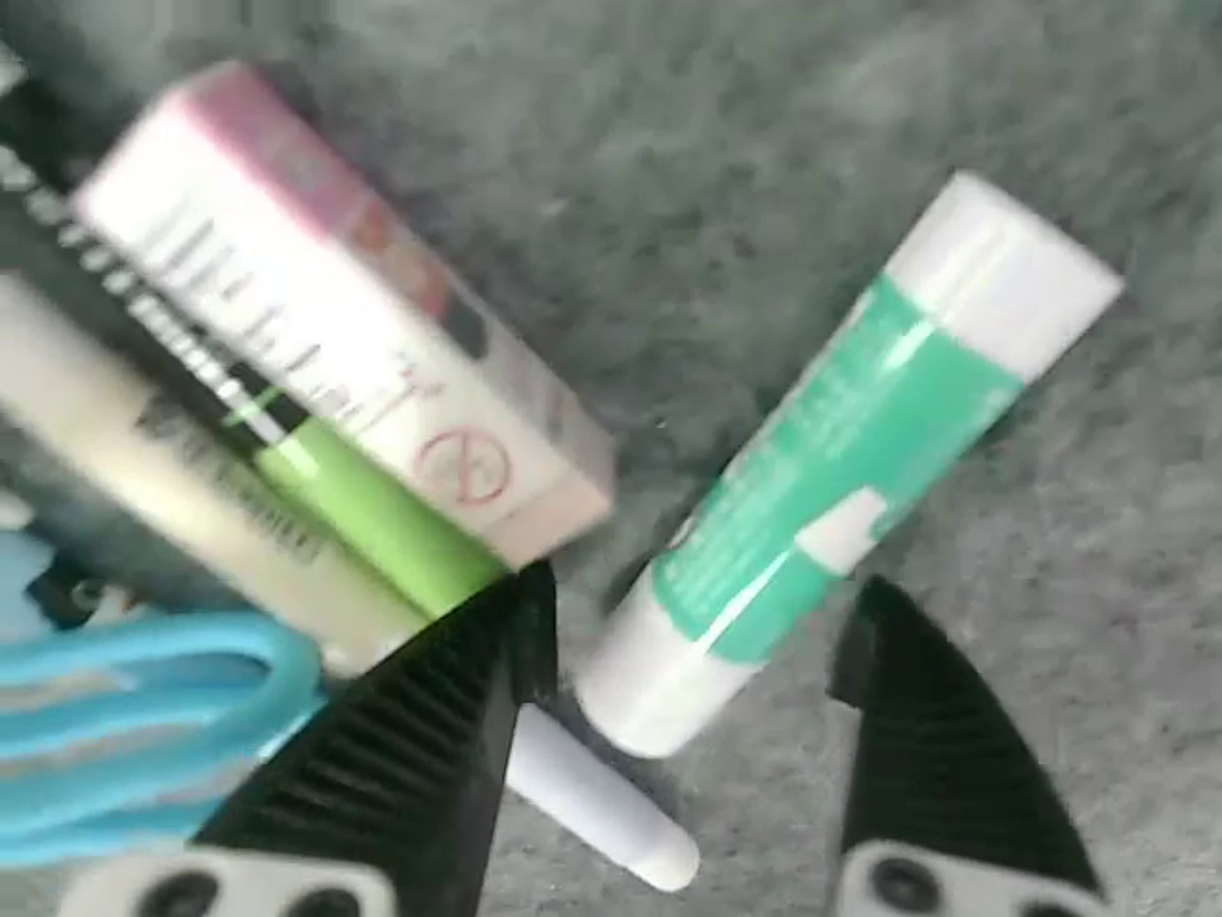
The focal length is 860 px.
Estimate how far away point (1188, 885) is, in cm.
17.6
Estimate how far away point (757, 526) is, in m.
0.10
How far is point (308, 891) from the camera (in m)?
0.07
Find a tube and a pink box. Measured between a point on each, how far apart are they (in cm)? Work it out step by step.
Tube: at (839, 442), depth ≈ 9.6 cm
Pink box: at (342, 306), depth ≈ 8.6 cm
Offset across the image ≈ 5.4 cm
Depth offset = 9.6 − 8.6 = 1.0 cm
Total distance = √(offset across the image² + depth offset²) = √(5.4² + 1.0²) = 5.5 cm
